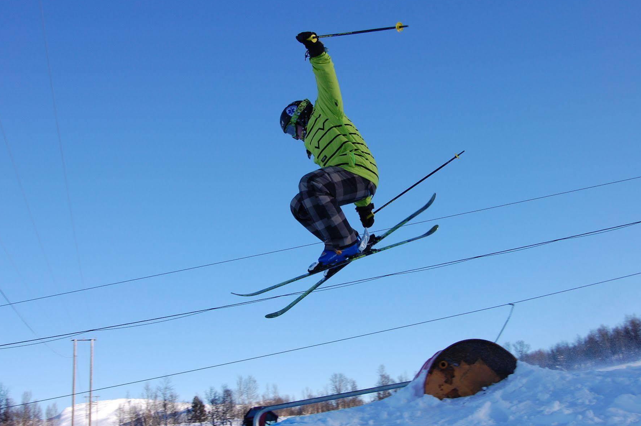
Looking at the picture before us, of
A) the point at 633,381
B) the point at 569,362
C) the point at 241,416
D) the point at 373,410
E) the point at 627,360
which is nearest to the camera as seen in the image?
the point at 633,381

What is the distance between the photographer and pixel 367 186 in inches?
173

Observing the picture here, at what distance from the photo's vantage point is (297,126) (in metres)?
4.66

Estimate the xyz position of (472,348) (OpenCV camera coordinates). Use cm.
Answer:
(107, 95, 325)

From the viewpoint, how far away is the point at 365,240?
15.1 ft

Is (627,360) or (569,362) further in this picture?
(627,360)

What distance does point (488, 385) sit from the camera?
3118 millimetres

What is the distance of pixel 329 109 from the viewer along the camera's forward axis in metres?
4.14

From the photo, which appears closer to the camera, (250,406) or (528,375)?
(528,375)

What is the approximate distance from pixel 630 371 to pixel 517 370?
662mm

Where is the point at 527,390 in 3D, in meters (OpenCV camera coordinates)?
(1.28, 1.09, 2.84)

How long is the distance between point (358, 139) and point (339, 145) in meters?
0.22

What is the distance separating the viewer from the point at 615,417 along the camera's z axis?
2084 millimetres

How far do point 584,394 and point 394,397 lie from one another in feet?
3.89

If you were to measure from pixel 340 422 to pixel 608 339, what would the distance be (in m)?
32.7

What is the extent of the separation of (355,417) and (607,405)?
139 centimetres

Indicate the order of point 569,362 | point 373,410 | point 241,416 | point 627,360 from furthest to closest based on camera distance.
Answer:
point 241,416 > point 627,360 > point 569,362 > point 373,410

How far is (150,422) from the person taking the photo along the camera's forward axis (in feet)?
136

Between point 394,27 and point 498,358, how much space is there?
115 inches

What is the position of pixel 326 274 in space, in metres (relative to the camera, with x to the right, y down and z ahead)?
(0.06, 0.64, 4.84)

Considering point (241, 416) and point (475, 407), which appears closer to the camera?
point (475, 407)

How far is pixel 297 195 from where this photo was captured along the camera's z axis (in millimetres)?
4176

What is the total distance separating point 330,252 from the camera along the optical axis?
14.6ft
